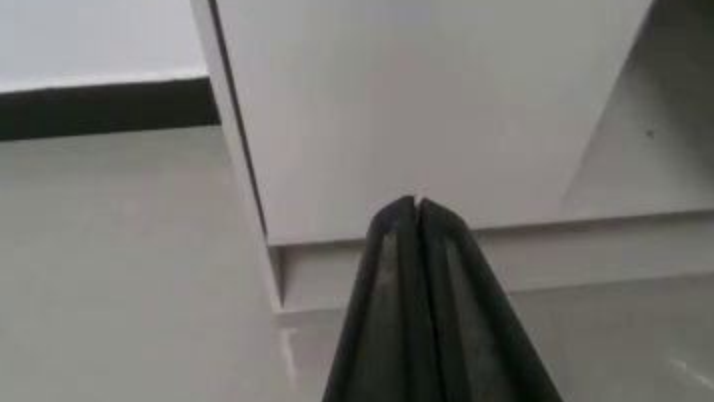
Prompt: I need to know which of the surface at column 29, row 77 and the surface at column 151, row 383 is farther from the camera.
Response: The surface at column 29, row 77

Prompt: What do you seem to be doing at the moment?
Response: Possibly approaching a white cabinet

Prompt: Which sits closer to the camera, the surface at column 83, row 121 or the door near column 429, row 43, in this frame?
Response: The door near column 429, row 43

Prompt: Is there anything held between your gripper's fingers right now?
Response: No, the fingers look closed with nothing visible between them.

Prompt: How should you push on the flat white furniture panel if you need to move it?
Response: Gently, without scratching it

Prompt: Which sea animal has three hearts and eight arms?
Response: An octopus

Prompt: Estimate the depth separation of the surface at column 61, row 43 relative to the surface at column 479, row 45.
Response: 26.2 centimeters

